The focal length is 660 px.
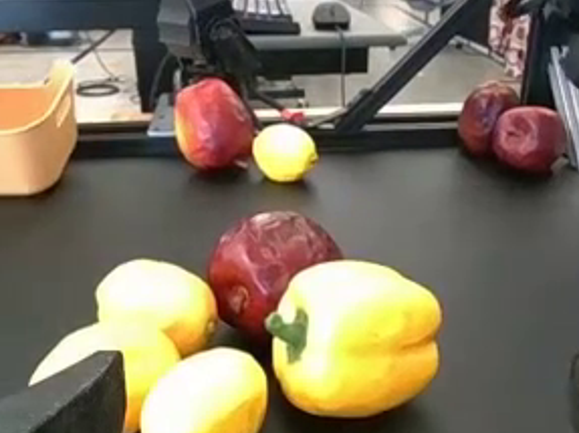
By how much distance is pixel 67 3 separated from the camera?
995 millimetres

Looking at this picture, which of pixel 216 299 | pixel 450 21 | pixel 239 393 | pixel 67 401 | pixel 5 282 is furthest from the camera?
pixel 450 21

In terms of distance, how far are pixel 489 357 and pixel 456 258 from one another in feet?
0.422

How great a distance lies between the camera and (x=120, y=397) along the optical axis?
10.2cm

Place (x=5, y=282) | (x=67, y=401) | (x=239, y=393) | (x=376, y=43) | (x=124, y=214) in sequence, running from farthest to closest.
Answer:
(x=376, y=43), (x=124, y=214), (x=5, y=282), (x=239, y=393), (x=67, y=401)

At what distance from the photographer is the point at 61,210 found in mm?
593

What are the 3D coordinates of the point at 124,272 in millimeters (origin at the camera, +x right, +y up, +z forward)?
(-95, -33, 375)

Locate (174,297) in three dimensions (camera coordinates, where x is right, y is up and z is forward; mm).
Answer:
(-63, -45, 357)

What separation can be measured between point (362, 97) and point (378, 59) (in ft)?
1.227

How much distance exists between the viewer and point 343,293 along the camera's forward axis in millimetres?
308

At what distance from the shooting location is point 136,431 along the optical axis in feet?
1.050

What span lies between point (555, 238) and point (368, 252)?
0.526 feet

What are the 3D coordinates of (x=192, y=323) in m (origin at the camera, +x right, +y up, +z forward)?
(-0.053, -0.059, 0.356)

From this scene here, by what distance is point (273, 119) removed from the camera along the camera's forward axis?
77.1cm

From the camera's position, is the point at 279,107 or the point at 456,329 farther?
the point at 279,107

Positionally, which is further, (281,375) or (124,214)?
(124,214)

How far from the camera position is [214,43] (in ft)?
2.279

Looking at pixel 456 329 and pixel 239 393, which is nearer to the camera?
pixel 239 393

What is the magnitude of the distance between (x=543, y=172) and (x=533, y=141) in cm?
4.5

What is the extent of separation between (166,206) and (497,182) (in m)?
0.326

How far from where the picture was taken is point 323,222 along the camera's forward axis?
1.855 feet

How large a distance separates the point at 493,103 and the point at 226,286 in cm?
43.0

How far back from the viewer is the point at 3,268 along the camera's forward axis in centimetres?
49.3
